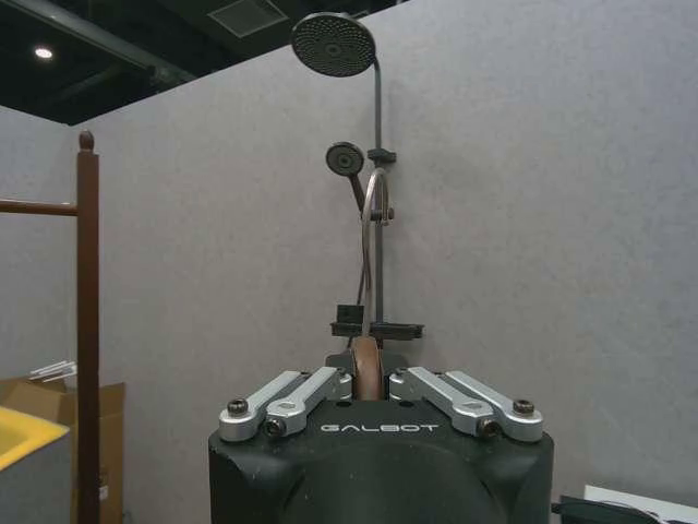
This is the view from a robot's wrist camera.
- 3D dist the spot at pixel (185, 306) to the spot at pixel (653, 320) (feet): 5.5
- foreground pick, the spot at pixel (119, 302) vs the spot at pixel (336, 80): spot at pixel (336, 80)
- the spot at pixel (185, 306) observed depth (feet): 6.1
